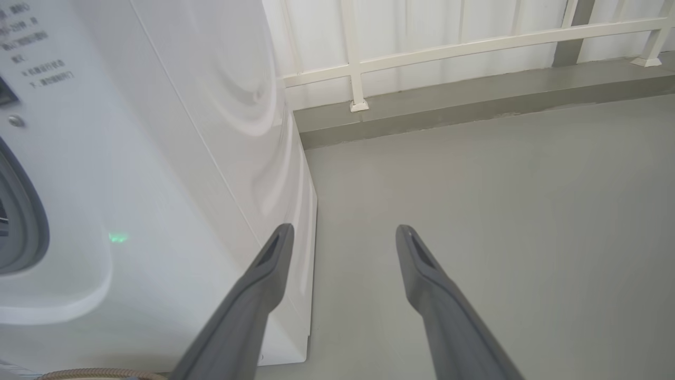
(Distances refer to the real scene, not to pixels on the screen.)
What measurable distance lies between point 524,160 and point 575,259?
36.1 centimetres

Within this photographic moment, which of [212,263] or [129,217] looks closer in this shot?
[129,217]

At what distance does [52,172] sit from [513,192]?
809 millimetres

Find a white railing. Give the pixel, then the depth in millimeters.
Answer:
[447, 47], 940 millimeters

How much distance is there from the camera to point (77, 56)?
0.425 ft

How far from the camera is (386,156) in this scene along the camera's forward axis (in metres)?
0.895

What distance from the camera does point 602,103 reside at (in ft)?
2.925

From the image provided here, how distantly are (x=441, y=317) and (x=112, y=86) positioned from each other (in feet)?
0.645

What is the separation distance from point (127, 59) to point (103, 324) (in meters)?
0.335

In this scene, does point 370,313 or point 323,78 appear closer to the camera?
point 370,313

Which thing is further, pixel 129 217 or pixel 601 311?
pixel 601 311

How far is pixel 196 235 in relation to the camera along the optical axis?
0.216 metres

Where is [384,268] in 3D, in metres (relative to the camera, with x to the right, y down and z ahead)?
(0.101, 0.123, 0.550)

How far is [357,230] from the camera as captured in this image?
652 millimetres

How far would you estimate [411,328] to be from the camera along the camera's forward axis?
0.446m

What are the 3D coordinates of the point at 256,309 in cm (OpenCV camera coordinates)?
(-2.2, 2.7, 7.1)

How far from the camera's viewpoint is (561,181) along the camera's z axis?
642 mm

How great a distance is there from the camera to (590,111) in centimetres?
86.5
